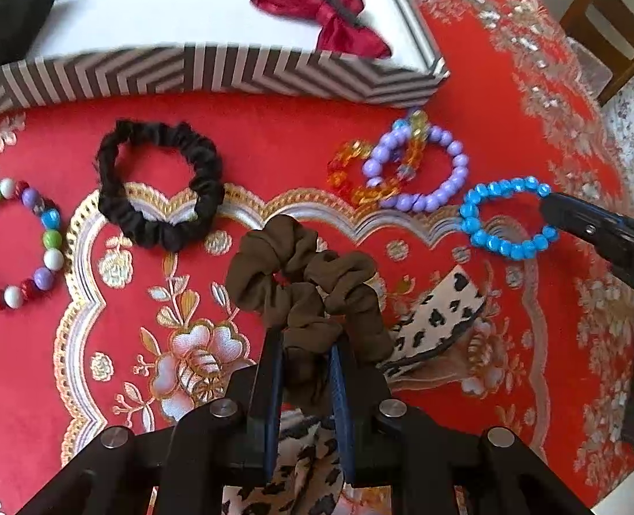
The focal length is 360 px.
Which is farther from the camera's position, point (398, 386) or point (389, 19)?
point (389, 19)

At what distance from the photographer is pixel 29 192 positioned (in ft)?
0.410

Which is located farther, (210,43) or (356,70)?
(356,70)

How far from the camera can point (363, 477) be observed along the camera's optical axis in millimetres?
66

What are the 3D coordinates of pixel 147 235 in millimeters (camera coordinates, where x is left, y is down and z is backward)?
(72, -10, -140)

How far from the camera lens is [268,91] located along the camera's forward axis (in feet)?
0.595

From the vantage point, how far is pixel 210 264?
6.07 inches

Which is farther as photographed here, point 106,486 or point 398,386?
point 398,386

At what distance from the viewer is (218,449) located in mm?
67

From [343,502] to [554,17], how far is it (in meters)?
0.658

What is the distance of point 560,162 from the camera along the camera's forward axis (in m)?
0.269

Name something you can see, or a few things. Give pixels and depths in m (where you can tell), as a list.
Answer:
- red bow (325, 11): 0.198 m
- purple bead bracelet (430, 163)
- black scrunchie (162, 184): 0.155 m
- multicolour bead bracelet (9, 243)
- open striped box (171, 76): 0.152 m
- orange bead bracelet (385, 190)

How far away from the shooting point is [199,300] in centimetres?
14.8

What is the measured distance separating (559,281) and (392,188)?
0.162 m

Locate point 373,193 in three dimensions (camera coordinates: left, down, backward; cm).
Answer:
(-2.9, -3.2, -17.7)

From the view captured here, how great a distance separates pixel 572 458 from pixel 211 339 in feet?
0.921

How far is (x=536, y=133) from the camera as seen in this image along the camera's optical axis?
0.874 ft

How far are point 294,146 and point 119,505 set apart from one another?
0.173 m
